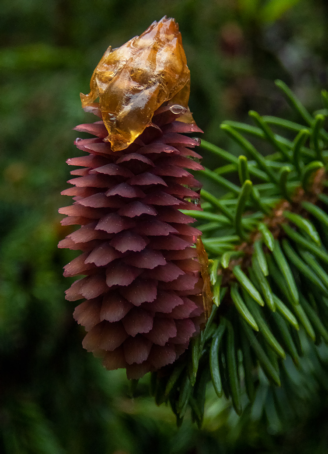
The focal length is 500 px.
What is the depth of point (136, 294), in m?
0.063
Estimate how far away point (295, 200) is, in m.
0.088
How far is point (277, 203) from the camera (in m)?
0.089
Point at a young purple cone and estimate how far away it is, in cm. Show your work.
Position in the image: (137, 233)
Edges: (132, 377), (154, 23)
Apparent size = sqrt((154 - 132)^2 + (377 - 23)^2) = 355 px
Physical size ≈ 4.6 cm
Depth = focal length * physical size / apparent size = 500 * 4.6 / 355 = 6.5 cm
